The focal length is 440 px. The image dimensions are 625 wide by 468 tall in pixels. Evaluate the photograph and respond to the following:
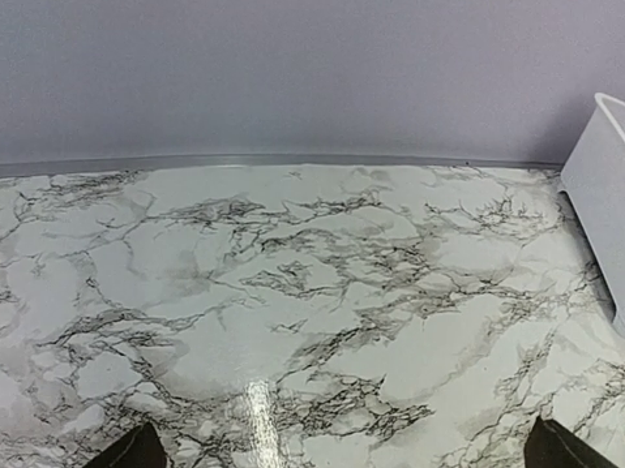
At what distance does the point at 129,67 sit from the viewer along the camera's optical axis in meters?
0.411

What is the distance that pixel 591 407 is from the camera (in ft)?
1.295

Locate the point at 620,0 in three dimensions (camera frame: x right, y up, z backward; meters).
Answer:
(0.411, 0.316, -0.433)

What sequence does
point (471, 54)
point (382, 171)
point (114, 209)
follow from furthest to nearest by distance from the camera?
point (382, 171)
point (471, 54)
point (114, 209)

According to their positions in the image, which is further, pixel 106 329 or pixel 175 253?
pixel 175 253

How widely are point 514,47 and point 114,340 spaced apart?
555 mm

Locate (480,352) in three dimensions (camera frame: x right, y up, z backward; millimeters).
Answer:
(172, -123, -420)

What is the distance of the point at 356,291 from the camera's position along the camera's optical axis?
17.33 inches

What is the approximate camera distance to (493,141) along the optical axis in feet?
2.034

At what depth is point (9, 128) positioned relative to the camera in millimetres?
424

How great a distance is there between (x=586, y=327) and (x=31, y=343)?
606 millimetres

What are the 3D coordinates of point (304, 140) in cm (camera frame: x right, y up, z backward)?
(-1.0, 11.8, -54.6)

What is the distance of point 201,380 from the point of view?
0.353 m

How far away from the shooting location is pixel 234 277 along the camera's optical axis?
42.3 cm

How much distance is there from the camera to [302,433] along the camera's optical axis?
0.340 m

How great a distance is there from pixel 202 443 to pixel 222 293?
14.2 cm

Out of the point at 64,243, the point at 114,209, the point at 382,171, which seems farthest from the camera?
the point at 382,171

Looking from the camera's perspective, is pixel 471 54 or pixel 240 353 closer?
pixel 240 353

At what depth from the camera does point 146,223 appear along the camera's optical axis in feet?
1.442

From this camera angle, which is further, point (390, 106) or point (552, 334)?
point (390, 106)

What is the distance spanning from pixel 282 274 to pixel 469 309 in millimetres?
203

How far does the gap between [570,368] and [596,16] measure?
0.456 metres

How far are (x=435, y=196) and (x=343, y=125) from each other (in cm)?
14.9
